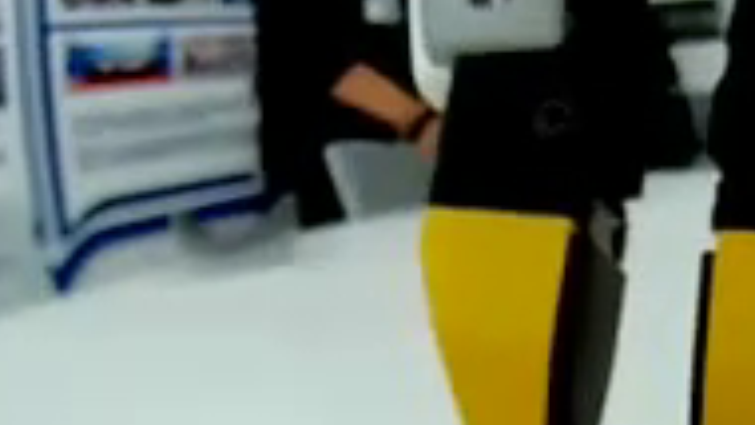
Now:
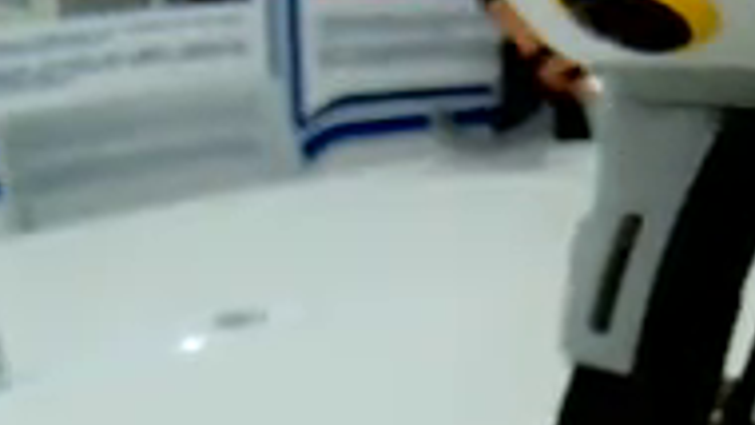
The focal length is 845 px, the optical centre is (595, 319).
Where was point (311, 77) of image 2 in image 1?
[71, 182]
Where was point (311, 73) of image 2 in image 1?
[70, 178]
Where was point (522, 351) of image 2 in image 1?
out of view
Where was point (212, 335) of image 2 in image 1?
out of view
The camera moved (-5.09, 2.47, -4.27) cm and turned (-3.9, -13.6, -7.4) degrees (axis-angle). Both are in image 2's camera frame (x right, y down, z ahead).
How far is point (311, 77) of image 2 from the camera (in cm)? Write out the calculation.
Same point in image 1: (71, 182)
Lens distortion: too large to triangulate
Depth by eye ≈ 219.3 cm
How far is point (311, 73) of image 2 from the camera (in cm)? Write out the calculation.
Same point in image 1: (70, 178)
Lens distortion: too large to triangulate
Depth by eye ≈ 219.1 cm
